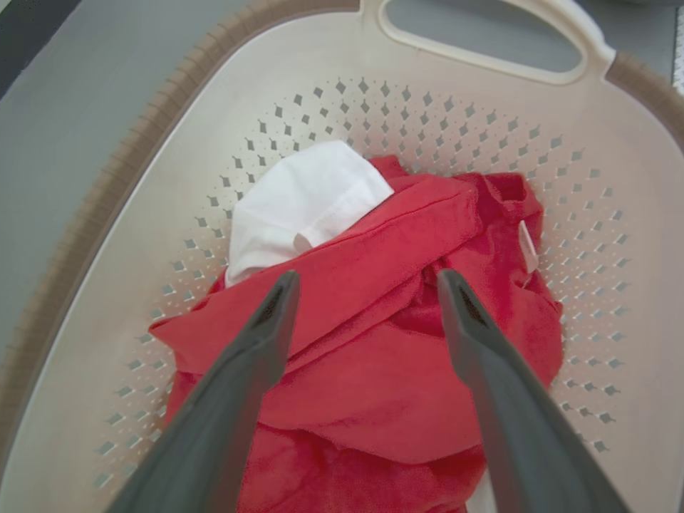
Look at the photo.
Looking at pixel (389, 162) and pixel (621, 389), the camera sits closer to pixel (621, 389).
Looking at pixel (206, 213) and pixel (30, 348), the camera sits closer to pixel (30, 348).
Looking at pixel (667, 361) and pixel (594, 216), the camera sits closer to pixel (667, 361).
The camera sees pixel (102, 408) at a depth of 13.3 cm.
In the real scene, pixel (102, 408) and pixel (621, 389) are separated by 22.6 cm, point to point.
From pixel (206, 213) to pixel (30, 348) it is 8.3 cm.
